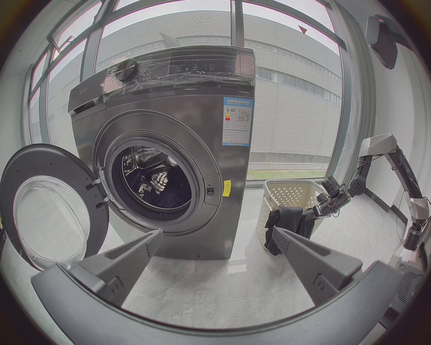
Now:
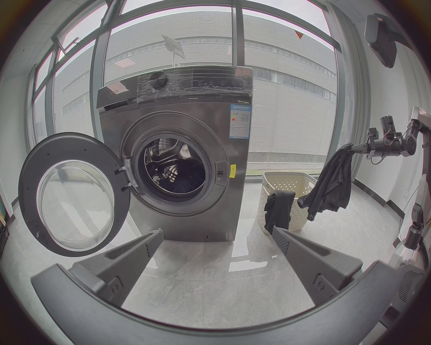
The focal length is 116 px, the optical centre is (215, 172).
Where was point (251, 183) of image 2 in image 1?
[251, 189]
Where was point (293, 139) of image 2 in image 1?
[296, 141]
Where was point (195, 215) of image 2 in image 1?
[183, 235]
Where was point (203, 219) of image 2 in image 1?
[193, 239]
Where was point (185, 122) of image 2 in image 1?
[161, 123]
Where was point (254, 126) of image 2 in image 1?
[254, 127]
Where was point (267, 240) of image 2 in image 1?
[267, 258]
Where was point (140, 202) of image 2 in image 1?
[121, 218]
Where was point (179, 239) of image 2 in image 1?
[168, 256]
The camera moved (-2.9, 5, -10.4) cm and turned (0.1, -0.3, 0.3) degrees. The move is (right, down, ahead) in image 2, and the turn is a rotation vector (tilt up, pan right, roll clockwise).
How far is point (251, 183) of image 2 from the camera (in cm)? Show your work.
Match in image 1: (251, 189)
Lens distortion: small
Without the rotation = (251, 189) rotated by (-0.1, 0.3, -0.3) degrees = (252, 189)
Parallax in y = 189 − 183 = 6 px, too small to triangulate
Estimated depth ≈ 127.9 cm
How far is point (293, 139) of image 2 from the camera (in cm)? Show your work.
Match in image 1: (296, 141)
Lens distortion: too large to triangulate
Estimated depth ≈ 119.5 cm
